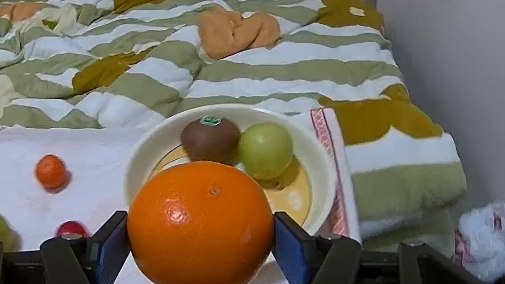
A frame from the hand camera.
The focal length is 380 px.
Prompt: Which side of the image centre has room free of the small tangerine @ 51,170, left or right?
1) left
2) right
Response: 2

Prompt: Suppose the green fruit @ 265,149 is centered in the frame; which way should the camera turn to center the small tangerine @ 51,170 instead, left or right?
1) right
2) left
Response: 2

